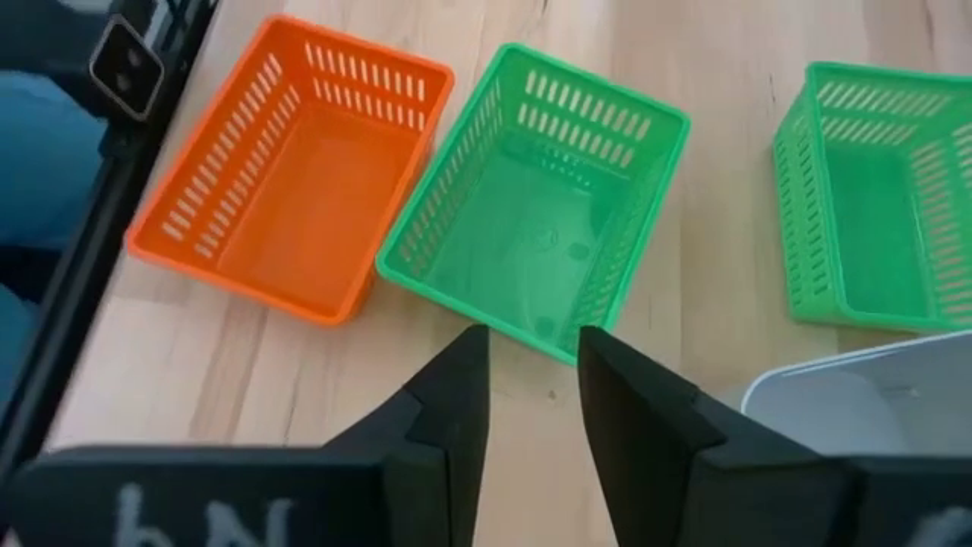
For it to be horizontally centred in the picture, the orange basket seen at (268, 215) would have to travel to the right.
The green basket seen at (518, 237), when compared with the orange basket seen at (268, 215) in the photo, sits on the right.
